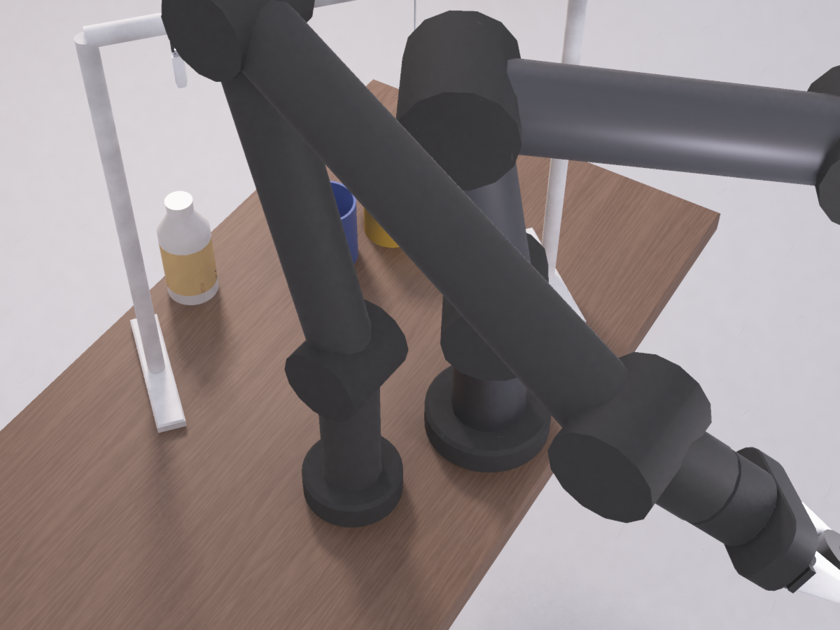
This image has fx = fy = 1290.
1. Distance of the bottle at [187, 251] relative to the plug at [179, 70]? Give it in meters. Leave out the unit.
0.32
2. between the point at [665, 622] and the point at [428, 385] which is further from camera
point at [665, 622]
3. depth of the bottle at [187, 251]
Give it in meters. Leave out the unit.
1.40
